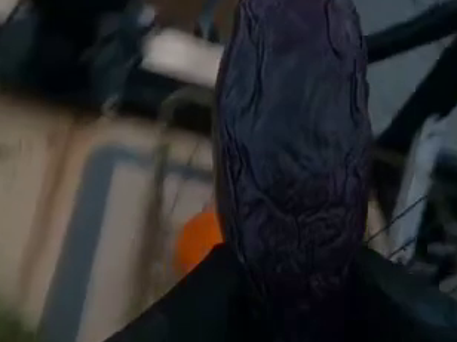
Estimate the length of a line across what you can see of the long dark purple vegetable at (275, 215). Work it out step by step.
True size ≈ 2.9 cm
Opposite edges: (220, 215), (365, 215)
Size in the image = 365 - 220 = 145 px
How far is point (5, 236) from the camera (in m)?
0.346
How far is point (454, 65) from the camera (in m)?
0.466
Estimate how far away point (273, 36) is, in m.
0.087
